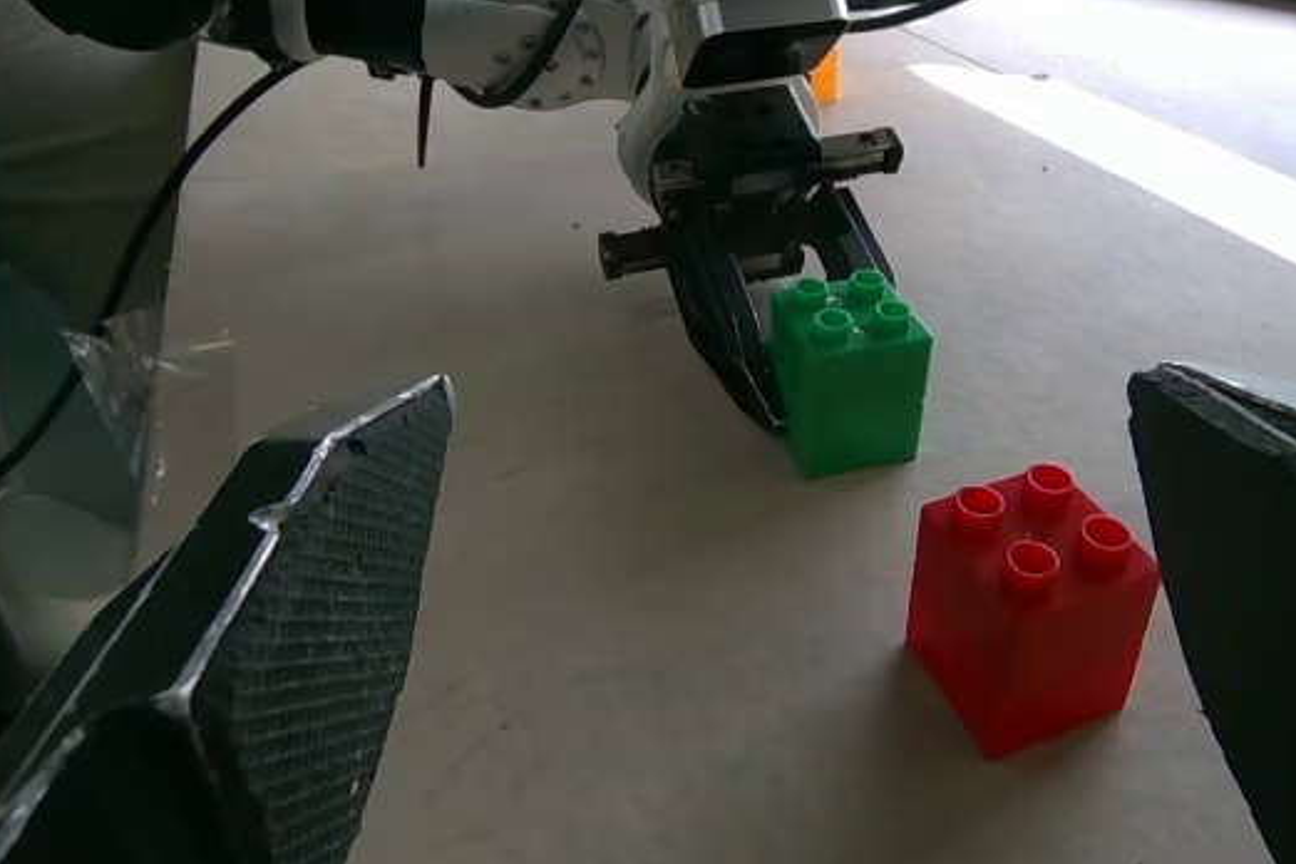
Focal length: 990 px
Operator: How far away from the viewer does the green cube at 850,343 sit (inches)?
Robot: Approx. 9.0 in
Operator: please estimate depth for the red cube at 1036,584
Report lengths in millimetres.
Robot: Approx. 162 mm
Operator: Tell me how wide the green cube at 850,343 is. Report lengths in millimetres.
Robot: Approx. 36 mm
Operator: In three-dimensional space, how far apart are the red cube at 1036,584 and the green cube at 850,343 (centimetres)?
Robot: Approx. 7.9 cm
